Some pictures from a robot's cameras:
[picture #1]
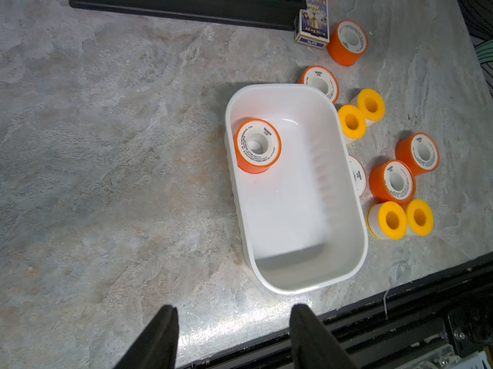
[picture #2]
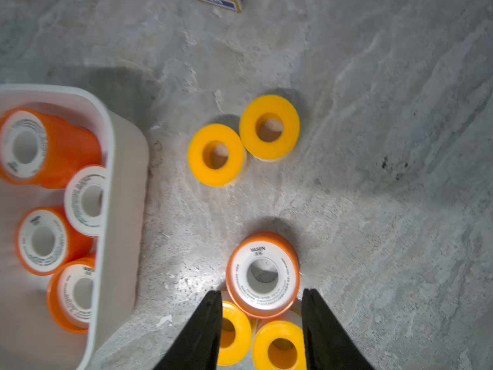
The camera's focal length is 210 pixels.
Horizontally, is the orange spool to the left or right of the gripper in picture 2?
Left
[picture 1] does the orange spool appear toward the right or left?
Right
